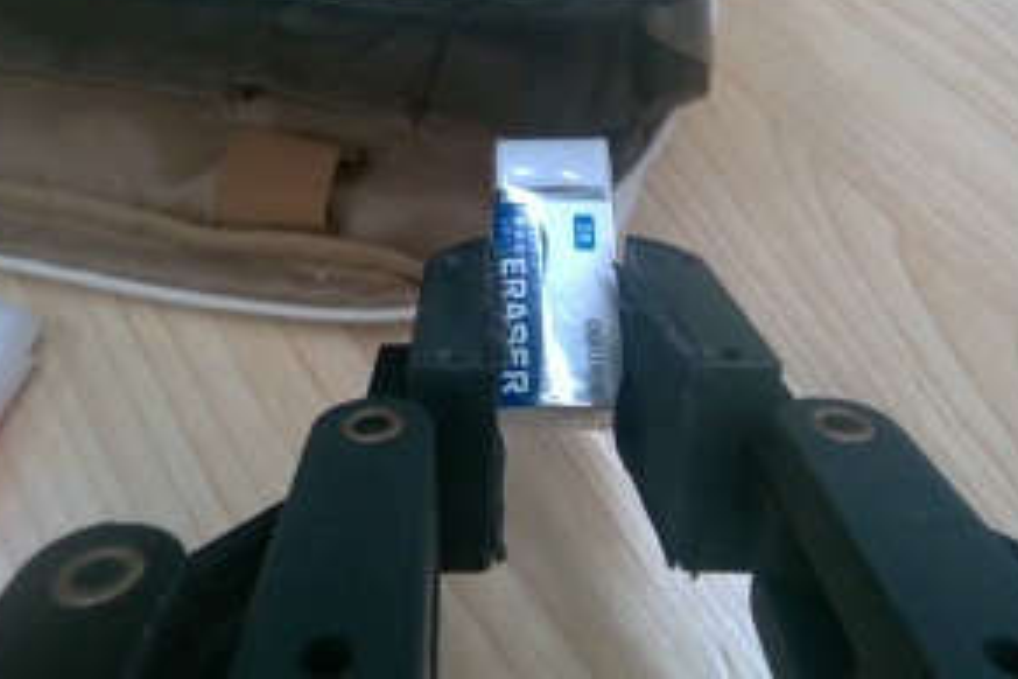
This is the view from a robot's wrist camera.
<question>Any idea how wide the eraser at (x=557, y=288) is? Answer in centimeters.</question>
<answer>About 1.4 centimeters</answer>
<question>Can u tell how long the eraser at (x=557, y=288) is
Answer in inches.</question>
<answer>About 1.4 inches</answer>
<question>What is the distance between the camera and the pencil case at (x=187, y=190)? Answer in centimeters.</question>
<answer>About 17.1 centimeters</answer>
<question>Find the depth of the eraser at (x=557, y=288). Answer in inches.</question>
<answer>About 3.6 inches</answer>
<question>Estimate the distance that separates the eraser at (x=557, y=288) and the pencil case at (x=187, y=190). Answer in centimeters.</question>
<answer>About 11.2 centimeters</answer>
